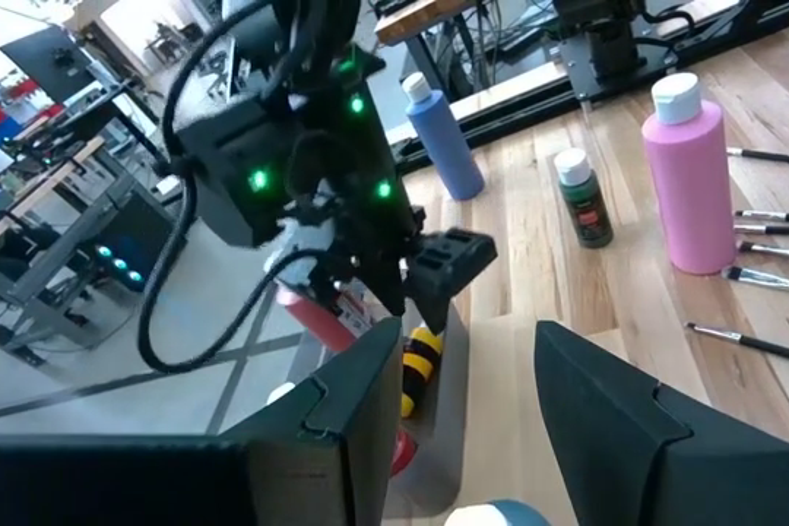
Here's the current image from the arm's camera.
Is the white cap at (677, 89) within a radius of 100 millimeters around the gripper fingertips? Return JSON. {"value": false}
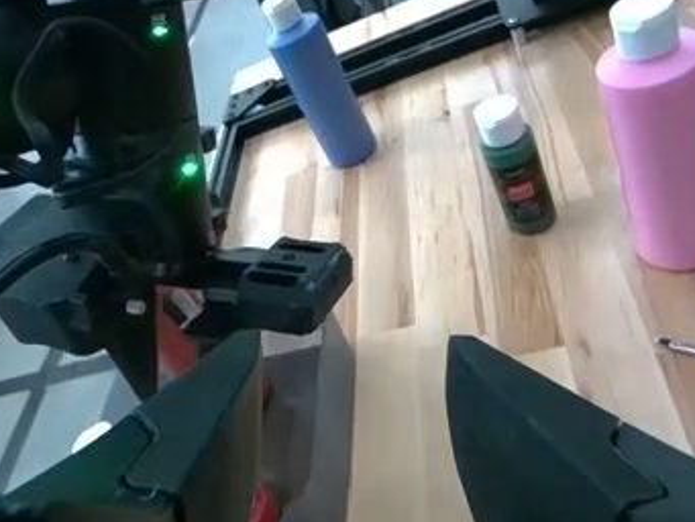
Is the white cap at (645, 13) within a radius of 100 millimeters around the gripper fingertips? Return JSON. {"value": false}
